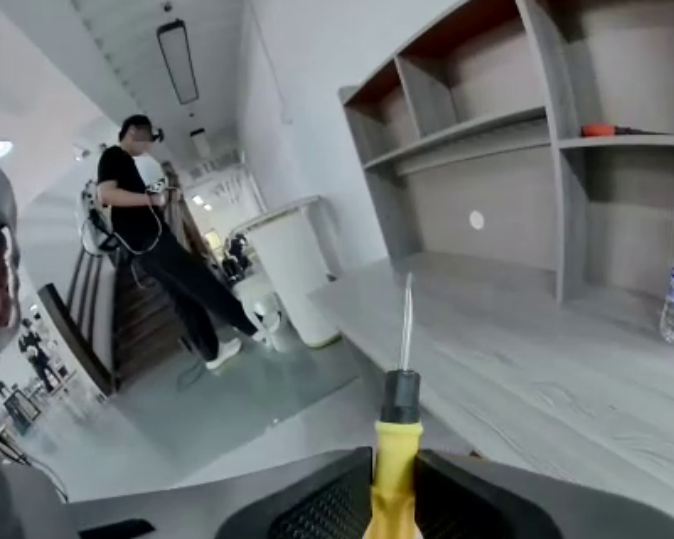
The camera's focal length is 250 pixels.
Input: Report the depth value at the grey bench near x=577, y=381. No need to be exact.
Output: 0.20 meters
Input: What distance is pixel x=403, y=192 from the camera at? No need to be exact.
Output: 0.86 meters
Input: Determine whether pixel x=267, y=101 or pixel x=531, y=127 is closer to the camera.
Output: pixel x=531, y=127
